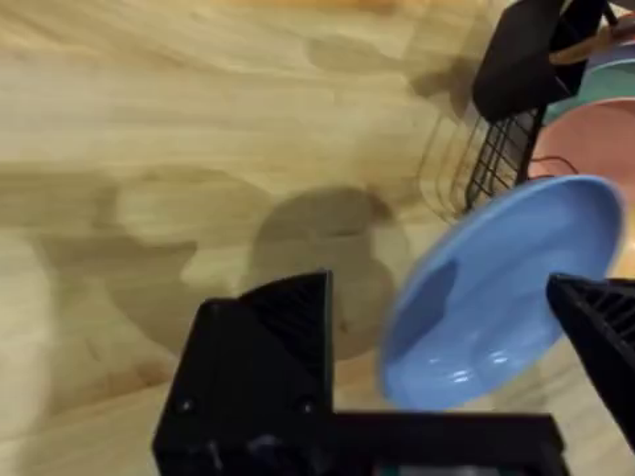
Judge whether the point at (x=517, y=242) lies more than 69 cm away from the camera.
No

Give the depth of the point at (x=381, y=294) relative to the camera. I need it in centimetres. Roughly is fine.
It's 47 cm away.

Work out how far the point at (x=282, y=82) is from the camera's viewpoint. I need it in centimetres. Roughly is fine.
I'd say 42 cm.

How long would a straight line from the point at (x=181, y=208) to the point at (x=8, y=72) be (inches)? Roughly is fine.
~5 in

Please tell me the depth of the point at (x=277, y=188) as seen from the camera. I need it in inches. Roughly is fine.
I'd estimate 16 in.

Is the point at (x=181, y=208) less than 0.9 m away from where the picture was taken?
Yes

